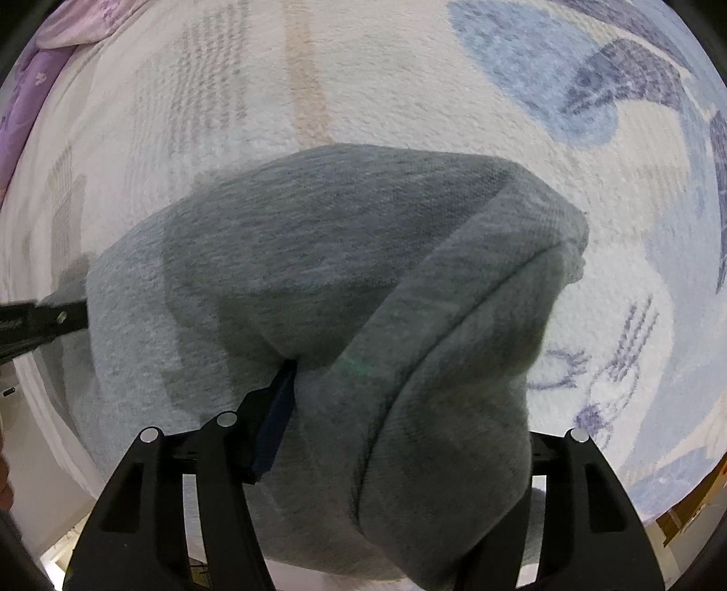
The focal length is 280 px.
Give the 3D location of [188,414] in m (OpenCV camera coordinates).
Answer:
(-0.085, 0.057, 0.108)

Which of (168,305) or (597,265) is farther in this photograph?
(168,305)

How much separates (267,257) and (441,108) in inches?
3.14

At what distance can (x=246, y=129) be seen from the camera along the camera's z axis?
0.301 feet

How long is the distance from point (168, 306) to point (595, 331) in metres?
0.179

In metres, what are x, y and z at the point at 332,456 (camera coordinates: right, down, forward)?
(-0.010, 0.053, 0.082)

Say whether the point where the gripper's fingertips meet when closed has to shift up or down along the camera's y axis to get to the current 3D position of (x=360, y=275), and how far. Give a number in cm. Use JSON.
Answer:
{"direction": "up", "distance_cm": 4.3}

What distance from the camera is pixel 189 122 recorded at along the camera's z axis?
0.096m

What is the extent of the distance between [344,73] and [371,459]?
5.23 inches

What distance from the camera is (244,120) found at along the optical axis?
0.091 m

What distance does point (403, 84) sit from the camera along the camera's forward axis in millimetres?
80

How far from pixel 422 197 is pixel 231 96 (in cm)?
9.6

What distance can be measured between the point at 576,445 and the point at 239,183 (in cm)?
13.5

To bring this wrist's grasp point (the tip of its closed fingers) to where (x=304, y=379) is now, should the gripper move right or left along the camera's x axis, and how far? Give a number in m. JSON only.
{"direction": "left", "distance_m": 0.021}

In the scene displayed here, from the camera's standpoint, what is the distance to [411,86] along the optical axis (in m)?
0.080

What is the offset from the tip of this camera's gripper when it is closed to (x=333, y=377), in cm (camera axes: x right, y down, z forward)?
(-1.0, -1.2, -4.6)

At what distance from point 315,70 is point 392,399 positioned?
0.396 ft

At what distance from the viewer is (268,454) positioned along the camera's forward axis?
67 millimetres

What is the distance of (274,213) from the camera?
87mm

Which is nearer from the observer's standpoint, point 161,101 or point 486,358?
point 486,358

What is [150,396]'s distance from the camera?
11.1 centimetres

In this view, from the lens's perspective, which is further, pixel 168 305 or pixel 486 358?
pixel 168 305

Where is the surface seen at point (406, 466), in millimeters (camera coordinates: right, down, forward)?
(11, 45, 65)

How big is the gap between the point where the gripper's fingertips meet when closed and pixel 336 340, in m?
0.048

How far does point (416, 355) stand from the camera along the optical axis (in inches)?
2.75
